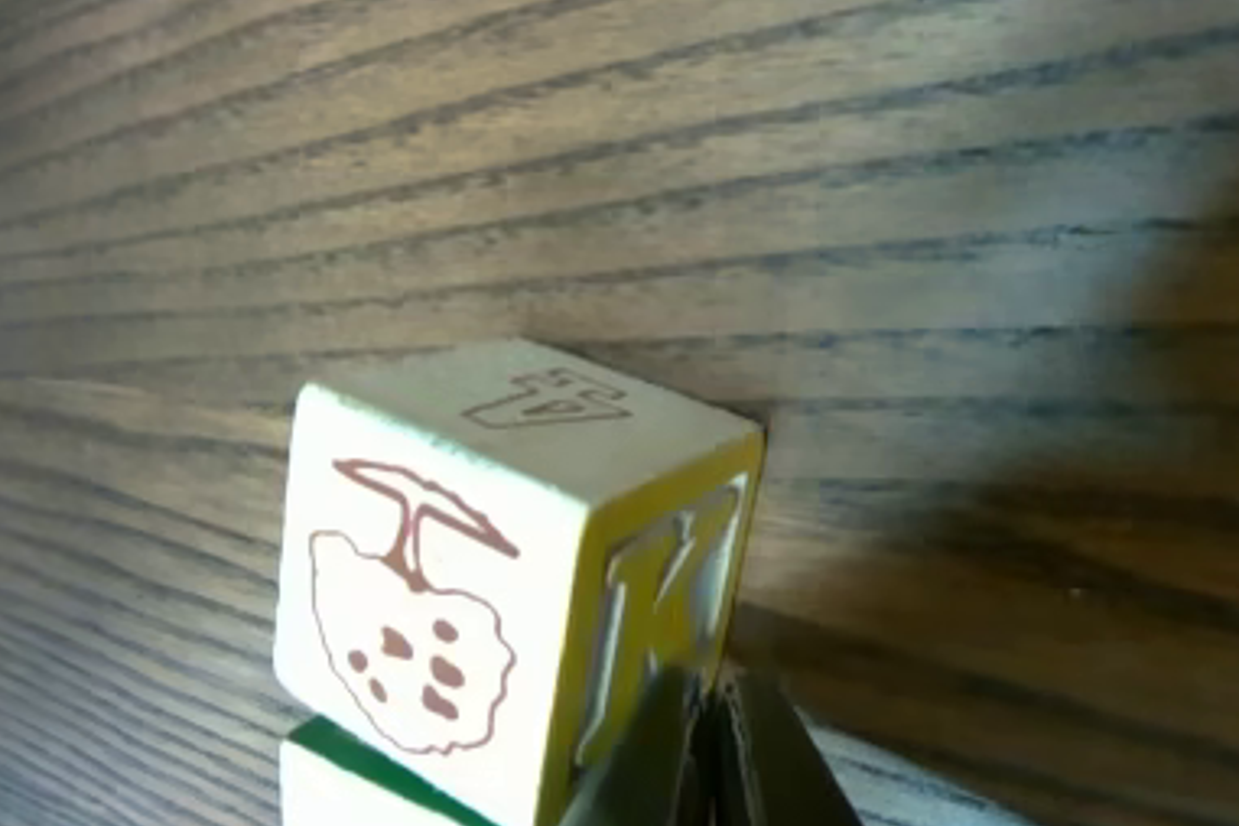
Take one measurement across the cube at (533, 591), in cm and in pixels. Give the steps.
Actual size ≈ 4.1 cm
Endpoints: (283, 532), (720, 636)
Size in pixels = √((720 - 283)² + (636 - 532)²) = 449 px
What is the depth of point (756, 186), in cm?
9.7
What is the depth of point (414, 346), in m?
0.122
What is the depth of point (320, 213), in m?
0.127
